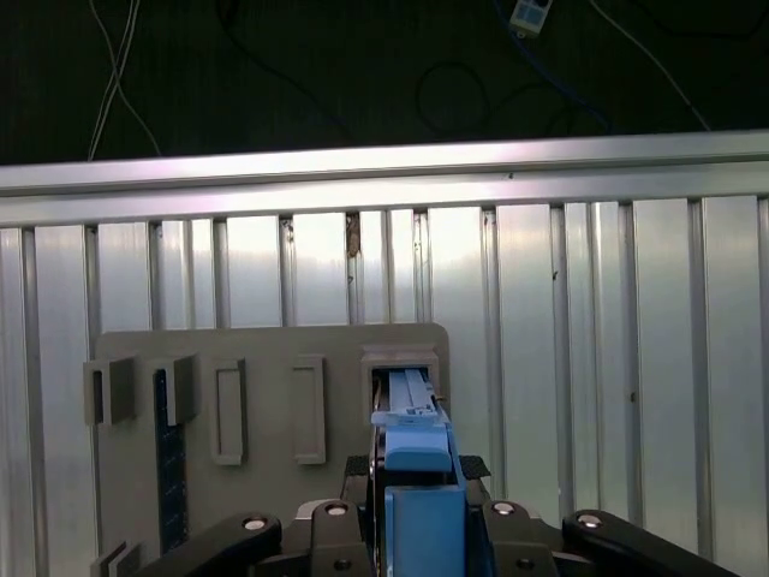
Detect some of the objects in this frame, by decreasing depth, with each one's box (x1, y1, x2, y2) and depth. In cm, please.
1. gray plastic holder board: [84, 323, 449, 564], 27.3 cm
2. dark blue strip: [154, 370, 187, 554], 25.8 cm

